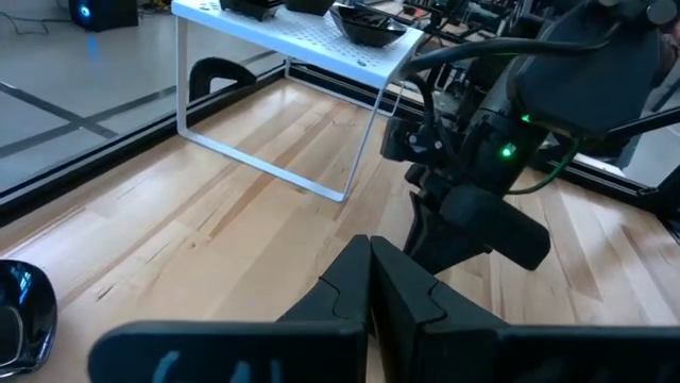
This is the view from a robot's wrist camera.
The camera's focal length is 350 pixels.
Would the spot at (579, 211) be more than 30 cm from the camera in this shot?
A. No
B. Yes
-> B
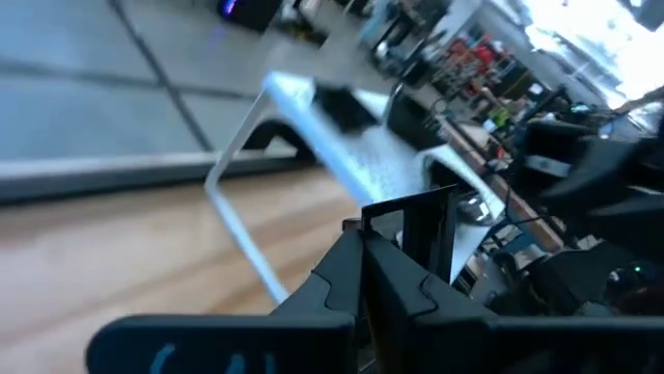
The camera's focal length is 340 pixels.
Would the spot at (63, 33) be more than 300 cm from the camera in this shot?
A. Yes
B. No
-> B
